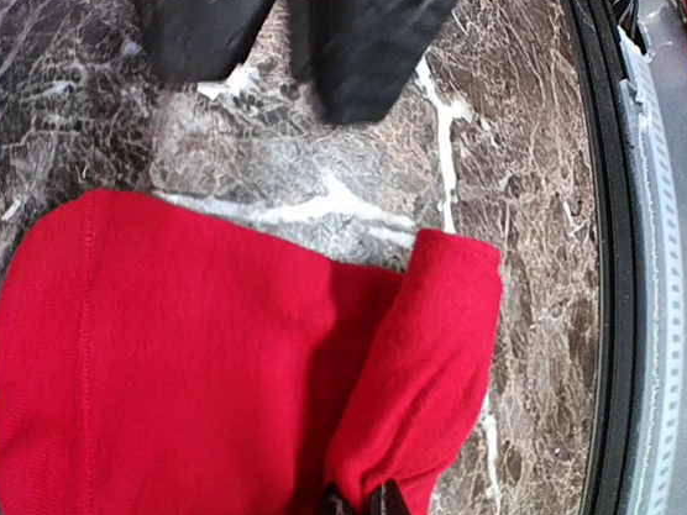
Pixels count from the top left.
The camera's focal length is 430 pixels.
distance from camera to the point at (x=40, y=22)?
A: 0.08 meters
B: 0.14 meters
A

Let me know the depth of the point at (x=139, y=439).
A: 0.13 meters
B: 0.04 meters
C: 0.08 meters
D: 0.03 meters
C

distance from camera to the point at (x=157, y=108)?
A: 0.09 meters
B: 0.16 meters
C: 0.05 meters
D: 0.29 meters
A

